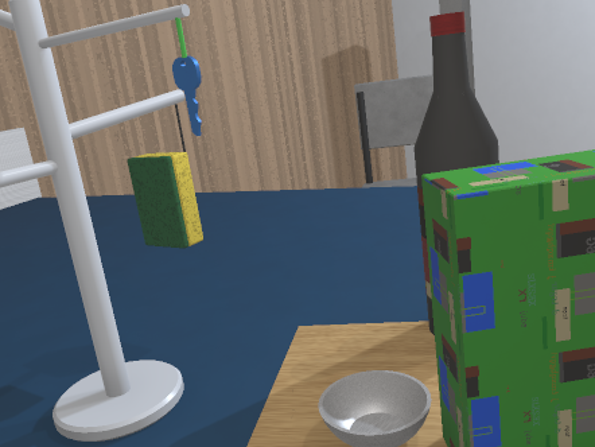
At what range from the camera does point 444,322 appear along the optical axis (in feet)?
1.211

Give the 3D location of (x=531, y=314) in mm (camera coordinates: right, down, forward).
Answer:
(134, 52, 332)

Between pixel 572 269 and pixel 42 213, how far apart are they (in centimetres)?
139.2

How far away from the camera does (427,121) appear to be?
522 mm

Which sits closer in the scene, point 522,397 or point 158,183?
point 522,397

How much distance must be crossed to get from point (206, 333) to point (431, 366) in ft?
0.857

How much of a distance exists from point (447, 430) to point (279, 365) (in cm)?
20.0

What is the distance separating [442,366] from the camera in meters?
0.394

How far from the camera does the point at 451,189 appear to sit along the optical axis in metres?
0.325

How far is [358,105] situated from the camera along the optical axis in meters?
2.229

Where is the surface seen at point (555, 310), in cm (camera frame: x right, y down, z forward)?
(14.8, 5.0, 33.2)

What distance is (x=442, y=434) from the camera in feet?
1.410

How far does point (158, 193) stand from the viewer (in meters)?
0.590

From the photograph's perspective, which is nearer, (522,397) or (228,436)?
(522,397)

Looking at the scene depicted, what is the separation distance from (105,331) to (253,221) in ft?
2.010

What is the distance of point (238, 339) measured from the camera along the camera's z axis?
0.629m

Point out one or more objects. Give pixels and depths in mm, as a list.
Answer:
- box (570, 314): 333 mm
- key (189, 82): 377 mm
- bowl (374, 408): 462 mm
- sponge (166, 199): 586 mm
